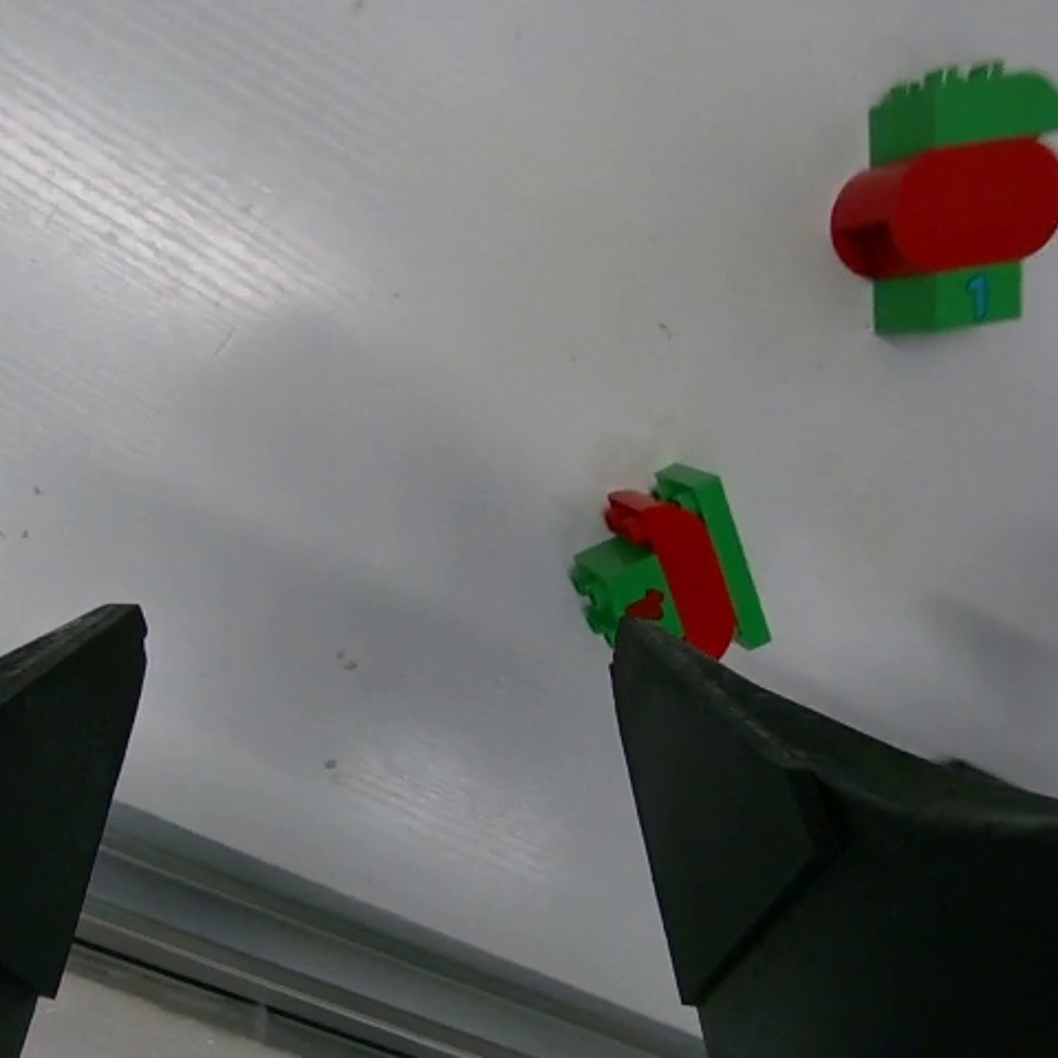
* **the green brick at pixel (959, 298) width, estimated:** 1.8 centimetres
